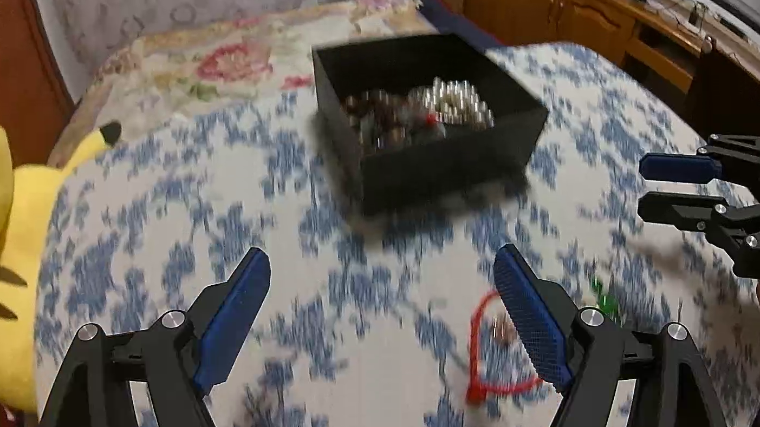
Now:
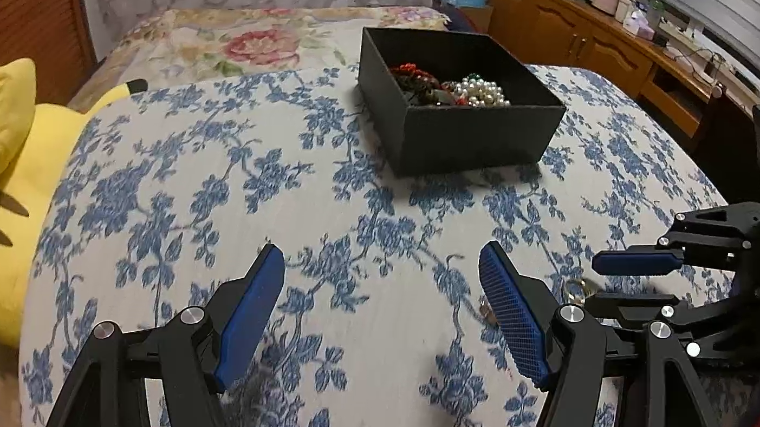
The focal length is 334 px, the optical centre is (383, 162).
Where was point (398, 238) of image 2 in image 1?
[373, 292]
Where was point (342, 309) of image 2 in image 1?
[322, 378]
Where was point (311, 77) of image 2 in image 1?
[268, 107]
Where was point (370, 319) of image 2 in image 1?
[353, 384]
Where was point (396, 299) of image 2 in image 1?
[377, 361]
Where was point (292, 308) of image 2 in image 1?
[273, 383]
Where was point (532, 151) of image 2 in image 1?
[517, 157]
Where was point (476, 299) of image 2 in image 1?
[464, 348]
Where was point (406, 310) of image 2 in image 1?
[388, 371]
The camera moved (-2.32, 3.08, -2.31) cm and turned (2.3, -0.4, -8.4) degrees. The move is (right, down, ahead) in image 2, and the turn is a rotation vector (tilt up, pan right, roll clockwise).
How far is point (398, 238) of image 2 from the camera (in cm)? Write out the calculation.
Match in image 1: (373, 292)
Lens distortion: too large to triangulate
Depth: about 18.9 cm
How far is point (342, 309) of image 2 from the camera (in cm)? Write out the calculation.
Match in image 1: (322, 378)
Lens distortion: too large to triangulate
Depth: about 15.3 cm
